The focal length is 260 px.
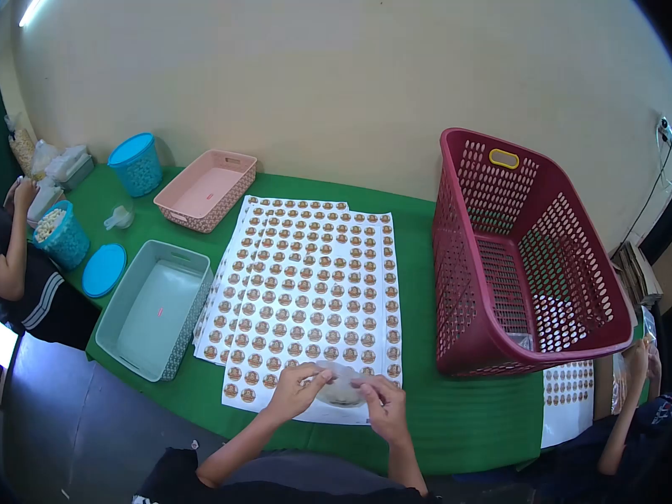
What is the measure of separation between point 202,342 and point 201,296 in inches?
4.22

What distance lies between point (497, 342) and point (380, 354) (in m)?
0.316

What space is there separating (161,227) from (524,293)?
1.147 metres

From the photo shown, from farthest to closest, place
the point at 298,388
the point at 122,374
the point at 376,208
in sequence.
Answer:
1. the point at 376,208
2. the point at 122,374
3. the point at 298,388

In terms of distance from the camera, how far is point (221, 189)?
792mm

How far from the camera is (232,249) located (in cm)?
64.6

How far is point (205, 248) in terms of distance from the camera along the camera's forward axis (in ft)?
2.083

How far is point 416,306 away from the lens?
584 mm

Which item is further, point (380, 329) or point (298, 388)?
point (380, 329)

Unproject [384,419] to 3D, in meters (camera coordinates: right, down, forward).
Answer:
(0.068, 0.223, 0.288)

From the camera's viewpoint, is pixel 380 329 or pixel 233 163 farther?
pixel 233 163

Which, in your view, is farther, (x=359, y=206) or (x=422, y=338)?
(x=359, y=206)

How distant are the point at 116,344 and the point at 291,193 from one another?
0.686m

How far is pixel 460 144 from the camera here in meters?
0.565

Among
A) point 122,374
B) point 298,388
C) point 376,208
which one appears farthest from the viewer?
point 376,208

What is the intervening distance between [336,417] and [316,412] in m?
0.040

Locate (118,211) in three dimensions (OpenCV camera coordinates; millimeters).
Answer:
(-738, -133, 637)

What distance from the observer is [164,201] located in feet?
2.168

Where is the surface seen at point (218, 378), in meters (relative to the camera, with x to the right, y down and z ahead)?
(-0.243, 0.271, 0.457)

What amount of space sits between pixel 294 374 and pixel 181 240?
21.94 inches

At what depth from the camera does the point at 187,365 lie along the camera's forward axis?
462 mm

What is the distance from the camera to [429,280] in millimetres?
624

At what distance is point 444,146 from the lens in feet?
1.632
